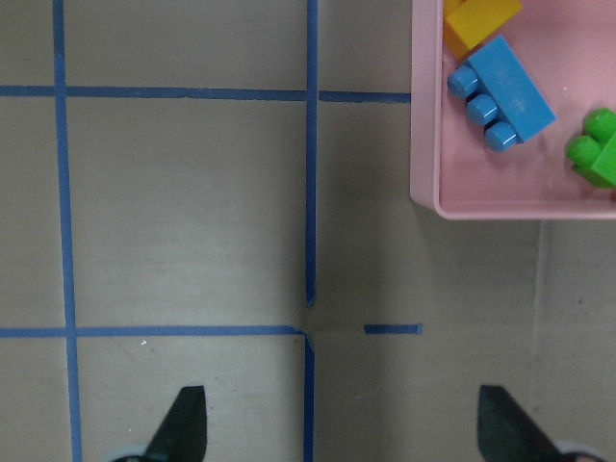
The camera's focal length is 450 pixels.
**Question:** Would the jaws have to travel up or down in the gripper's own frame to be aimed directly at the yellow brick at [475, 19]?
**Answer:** up

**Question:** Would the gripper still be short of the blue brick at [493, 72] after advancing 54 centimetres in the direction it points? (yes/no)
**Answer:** no

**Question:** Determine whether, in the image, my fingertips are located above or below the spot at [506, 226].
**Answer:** below

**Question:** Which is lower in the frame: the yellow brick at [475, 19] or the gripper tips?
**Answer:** the gripper tips

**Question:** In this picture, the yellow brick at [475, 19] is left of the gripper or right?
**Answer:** right

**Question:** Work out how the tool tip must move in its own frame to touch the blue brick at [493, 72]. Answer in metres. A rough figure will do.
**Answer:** 0.15 metres to the right, 0.17 metres up, 0.27 metres forward

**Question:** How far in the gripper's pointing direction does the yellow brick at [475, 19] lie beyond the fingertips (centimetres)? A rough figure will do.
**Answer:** approximately 27 centimetres

